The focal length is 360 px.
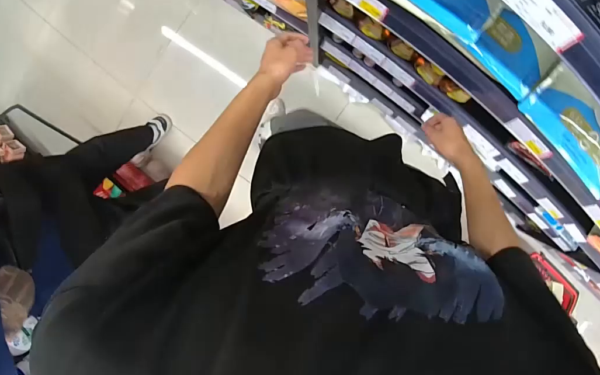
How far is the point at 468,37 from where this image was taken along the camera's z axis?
1.312 ft

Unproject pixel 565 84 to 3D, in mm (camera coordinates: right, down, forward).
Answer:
(387, -140, 402)

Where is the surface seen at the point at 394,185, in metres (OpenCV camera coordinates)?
(0.128, -0.002, 0.479)

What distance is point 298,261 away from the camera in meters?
0.268

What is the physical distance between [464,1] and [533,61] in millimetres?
143

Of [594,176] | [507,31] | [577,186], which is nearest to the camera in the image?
[507,31]

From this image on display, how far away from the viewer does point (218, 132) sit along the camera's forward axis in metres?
0.472

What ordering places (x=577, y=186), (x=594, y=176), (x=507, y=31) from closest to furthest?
1. (x=507, y=31)
2. (x=594, y=176)
3. (x=577, y=186)

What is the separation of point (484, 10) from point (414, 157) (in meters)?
1.059

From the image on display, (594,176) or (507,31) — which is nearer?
(507,31)

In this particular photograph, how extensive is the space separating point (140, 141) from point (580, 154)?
130.5 cm

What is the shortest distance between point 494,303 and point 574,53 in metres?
0.242

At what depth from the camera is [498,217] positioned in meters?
0.472

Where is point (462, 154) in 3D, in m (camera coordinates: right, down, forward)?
(0.276, -0.053, 0.567)

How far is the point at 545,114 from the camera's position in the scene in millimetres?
443

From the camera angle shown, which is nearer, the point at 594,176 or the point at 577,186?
the point at 594,176

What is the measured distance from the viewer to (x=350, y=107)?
54.59 inches

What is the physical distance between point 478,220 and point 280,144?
1.109 ft

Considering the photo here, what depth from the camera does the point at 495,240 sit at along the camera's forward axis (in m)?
0.450

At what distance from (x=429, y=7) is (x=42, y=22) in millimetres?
1989

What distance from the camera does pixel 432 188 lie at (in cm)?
54.3

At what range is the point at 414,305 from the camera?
244 mm
